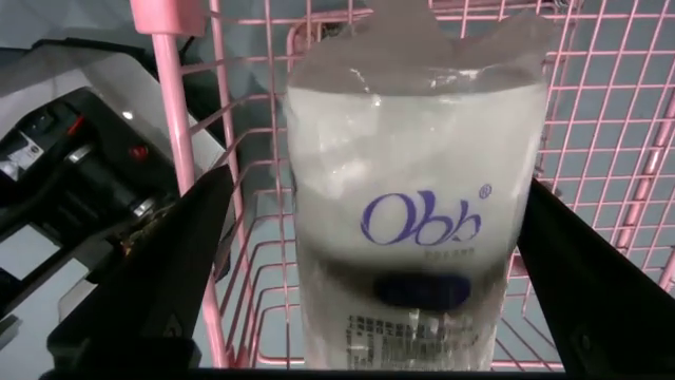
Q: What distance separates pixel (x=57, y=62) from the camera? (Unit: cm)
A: The depth is 54.5 cm.
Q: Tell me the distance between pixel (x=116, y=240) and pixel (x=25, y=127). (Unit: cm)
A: Somewhere around 30.5 cm.
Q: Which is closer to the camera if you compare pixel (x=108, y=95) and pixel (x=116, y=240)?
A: Pixel (x=108, y=95).
